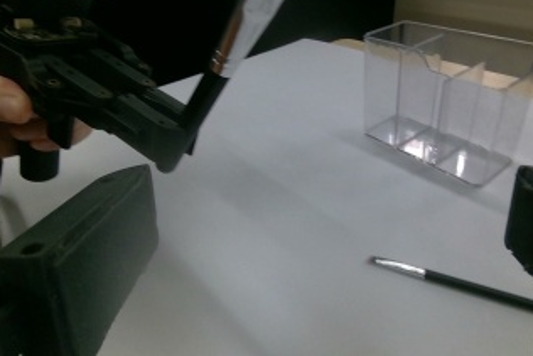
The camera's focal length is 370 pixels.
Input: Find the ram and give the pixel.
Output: No ram in view, so I can't say.
Input: Depth to the thin brush near 473,287, please. Give it in millimeters.
Output: Approximately 215 millimetres.
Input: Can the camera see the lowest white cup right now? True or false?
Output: false
Input: Let's figure out how wide the organizer is. Give it in millimeters.
Output: About 132 millimetres.
